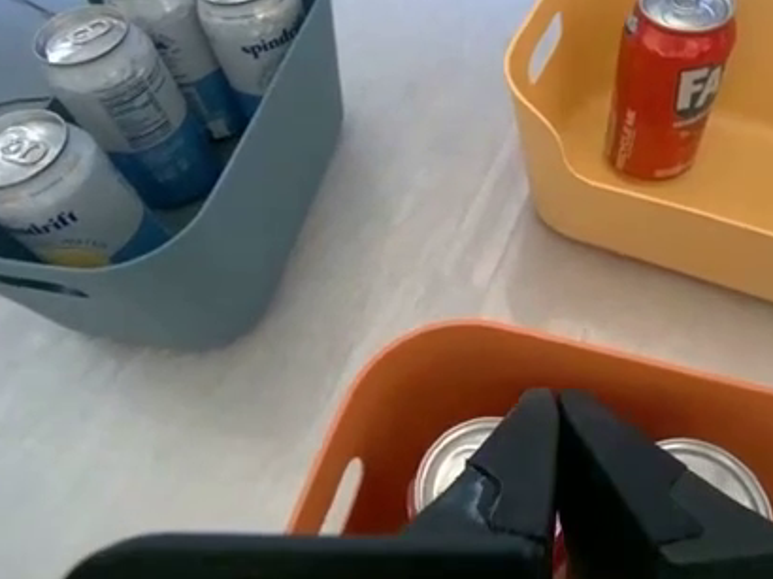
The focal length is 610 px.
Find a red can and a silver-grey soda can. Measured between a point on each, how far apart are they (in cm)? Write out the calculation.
Red can: pixel (681, 29), depth ≈ 34.7 cm
Silver-grey soda can: pixel (249, 2), depth ≈ 37.4 cm
Gap across the image ≈ 25.9 cm
Depth gap = 37.4 - 34.7 = 2.7 cm
Straight-line distance = √(gap across the image² + depth gap²) = √(25.9² + 2.7²) = 26.0 cm
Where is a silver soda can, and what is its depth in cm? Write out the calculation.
Pixel: (51, 191)
Edge pixels: (18, 238), (102, 154)
Size in the image = √((102 - 18)² + (238 - 154)²) = 119 px
True size ≈ 6.2 cm
Distance = focal length · true size / size in the image = 610 · 6.2 / 119 = 31.8 cm
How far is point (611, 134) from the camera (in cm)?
43.6
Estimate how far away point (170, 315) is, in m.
0.337
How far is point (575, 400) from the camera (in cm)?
9.7
